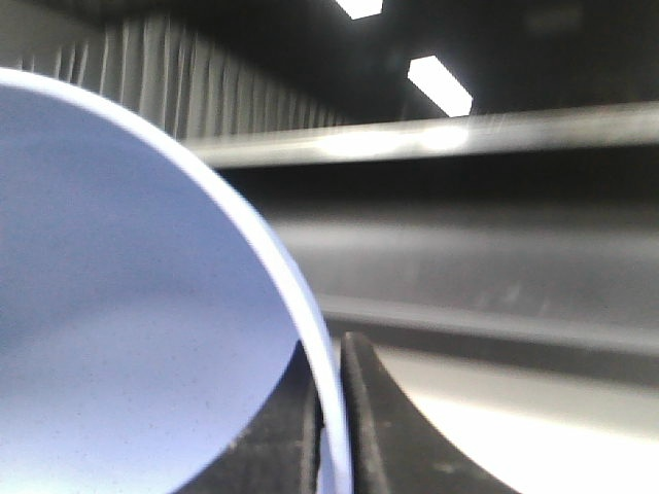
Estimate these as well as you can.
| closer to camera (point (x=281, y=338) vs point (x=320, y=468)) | Point (x=320, y=468). |
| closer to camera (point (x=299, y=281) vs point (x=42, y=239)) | Point (x=299, y=281). |
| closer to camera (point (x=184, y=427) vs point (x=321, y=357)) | Point (x=321, y=357). |
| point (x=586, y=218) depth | 30.2 centimetres. |
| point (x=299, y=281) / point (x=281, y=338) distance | 4.9 centimetres. |
